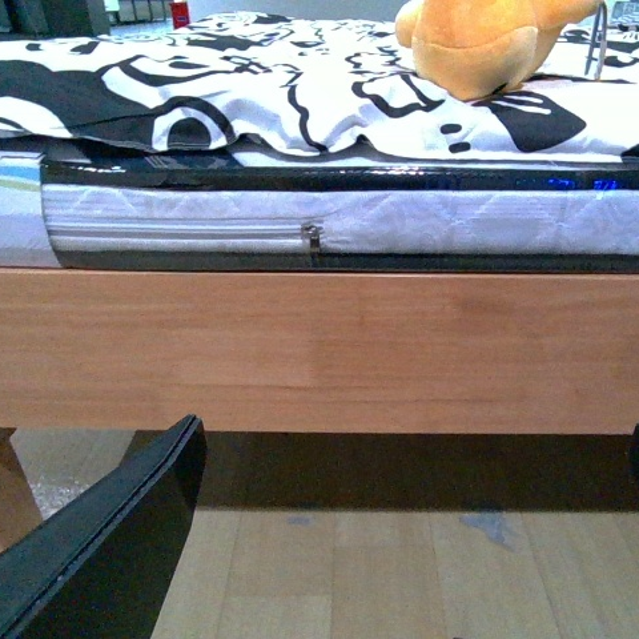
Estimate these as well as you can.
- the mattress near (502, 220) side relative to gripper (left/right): right
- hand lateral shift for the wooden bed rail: 0.007 m left
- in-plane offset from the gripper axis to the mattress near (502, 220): 0.086 m right, 0.051 m down
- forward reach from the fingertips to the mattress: 0.280 m
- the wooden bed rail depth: 0.424 m
